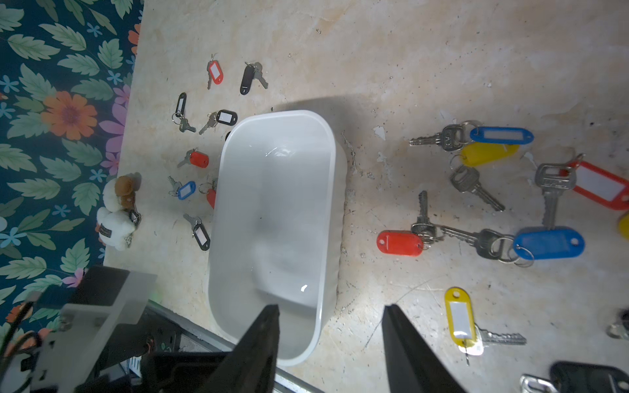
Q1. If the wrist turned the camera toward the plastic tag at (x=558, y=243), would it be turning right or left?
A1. right

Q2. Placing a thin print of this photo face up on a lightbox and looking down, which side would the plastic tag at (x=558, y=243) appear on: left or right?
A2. right

